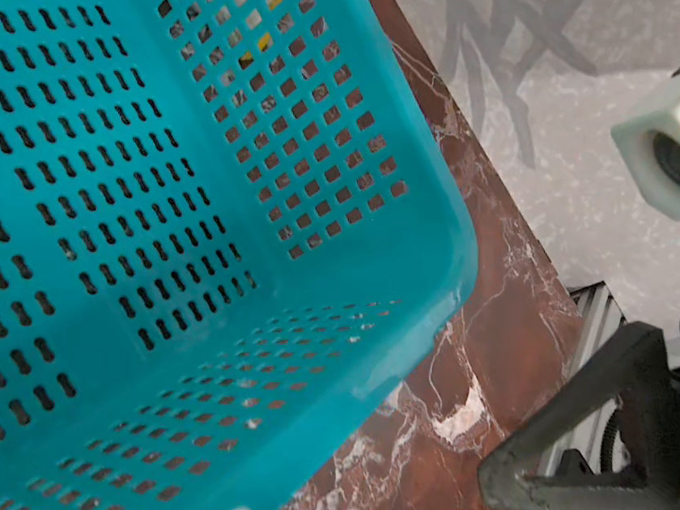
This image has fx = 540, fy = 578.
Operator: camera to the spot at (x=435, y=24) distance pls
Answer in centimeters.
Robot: Around 55.4 cm
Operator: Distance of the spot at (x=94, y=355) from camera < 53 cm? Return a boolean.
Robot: True
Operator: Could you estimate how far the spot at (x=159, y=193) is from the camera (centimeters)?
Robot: Around 27.3 cm
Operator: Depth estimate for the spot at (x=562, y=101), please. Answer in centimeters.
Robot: Around 52.2 cm
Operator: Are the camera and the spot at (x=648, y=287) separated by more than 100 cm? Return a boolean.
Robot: False
